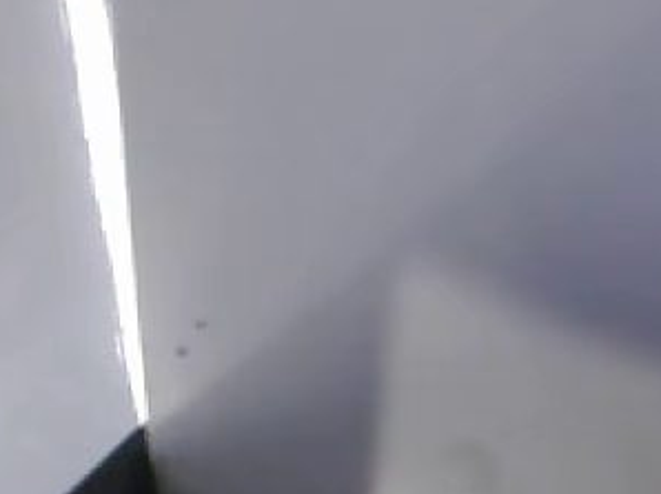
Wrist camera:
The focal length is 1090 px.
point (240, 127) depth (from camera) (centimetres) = 9.2
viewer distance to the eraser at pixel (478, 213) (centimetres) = 9.1
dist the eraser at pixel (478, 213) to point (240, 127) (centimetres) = 2.1
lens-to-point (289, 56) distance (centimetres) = 9.0
